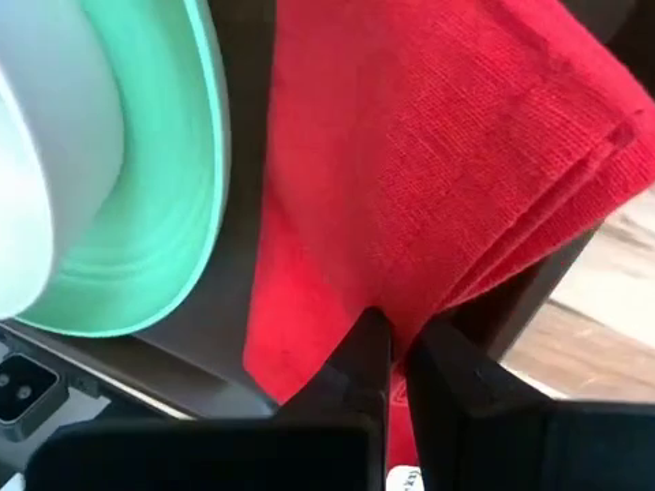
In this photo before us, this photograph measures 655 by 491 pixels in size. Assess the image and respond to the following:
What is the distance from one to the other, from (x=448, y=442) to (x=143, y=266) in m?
0.202

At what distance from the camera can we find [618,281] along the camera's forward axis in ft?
0.548

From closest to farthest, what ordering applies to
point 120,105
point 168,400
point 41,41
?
point 41,41 < point 120,105 < point 168,400

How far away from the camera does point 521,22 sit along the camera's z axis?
0.250 ft

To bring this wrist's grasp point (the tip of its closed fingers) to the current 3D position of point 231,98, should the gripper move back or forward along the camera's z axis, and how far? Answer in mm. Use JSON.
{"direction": "forward", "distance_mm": 73}

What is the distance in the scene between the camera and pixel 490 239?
0.252 ft

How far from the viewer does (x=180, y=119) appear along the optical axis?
0.186 m

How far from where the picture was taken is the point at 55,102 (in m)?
0.142

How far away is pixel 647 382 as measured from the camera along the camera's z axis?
0.186 metres

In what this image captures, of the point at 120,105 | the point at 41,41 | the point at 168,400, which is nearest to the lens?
the point at 41,41

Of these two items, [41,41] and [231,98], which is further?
[231,98]

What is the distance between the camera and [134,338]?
0.291 m

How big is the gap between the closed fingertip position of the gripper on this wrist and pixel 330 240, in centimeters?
2.5

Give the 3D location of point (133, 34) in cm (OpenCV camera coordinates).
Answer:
(-7.5, -8.2, 17.5)

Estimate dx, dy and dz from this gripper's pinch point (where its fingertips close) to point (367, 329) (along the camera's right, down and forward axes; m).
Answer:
(-0.008, -0.002, -0.021)

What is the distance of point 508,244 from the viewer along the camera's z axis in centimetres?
7.7

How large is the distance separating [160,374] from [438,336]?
0.810 ft

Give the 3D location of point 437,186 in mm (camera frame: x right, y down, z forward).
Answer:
(21, -11, 83)

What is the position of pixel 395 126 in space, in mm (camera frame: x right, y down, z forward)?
(14, -24, 89)

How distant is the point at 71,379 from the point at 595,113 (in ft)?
1.269

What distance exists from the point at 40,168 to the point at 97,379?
0.263 m

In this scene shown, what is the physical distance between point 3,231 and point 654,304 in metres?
0.293

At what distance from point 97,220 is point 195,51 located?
11.4 cm

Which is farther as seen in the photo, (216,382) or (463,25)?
(216,382)

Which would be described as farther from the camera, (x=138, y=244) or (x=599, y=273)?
(x=138, y=244)

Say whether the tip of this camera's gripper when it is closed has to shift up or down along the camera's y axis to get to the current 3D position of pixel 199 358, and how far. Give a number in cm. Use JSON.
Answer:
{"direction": "down", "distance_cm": 5.2}

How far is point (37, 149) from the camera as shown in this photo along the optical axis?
0.424 feet
